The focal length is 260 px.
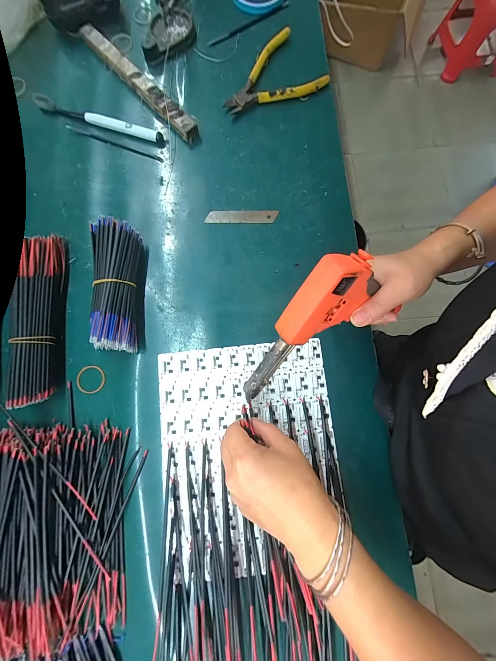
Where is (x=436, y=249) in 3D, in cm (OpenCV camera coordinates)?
(18.9, -8.1, 26.2)

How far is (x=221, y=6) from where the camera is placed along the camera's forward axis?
1.191 feet

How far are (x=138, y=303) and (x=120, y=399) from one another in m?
0.117

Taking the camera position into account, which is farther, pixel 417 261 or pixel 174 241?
pixel 174 241

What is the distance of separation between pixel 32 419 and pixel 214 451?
218mm

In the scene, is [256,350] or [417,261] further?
[256,350]

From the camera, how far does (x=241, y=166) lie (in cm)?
35.7

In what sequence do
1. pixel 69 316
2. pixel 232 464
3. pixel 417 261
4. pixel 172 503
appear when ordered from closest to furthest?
pixel 232 464, pixel 417 261, pixel 172 503, pixel 69 316

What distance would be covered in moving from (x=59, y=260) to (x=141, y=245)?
101 mm

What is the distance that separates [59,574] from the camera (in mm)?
265

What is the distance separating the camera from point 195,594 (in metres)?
0.276

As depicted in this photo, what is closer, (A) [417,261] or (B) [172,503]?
(A) [417,261]

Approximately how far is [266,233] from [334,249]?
0.091m

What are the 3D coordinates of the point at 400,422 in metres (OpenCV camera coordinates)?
(0.170, 0.103, 0.293)

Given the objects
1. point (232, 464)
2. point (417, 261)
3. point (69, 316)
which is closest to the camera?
point (232, 464)

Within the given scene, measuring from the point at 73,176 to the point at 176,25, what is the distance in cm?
26.1

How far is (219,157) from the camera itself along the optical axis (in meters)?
0.359

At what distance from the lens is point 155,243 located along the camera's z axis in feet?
1.119

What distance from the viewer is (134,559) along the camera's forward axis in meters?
0.283

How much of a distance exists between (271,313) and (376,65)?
185.6 cm

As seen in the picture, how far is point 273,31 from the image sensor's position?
0.378 metres

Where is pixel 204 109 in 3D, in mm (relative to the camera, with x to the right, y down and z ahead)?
(-60, -302, 359)

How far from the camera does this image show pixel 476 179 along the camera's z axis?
3.964ft
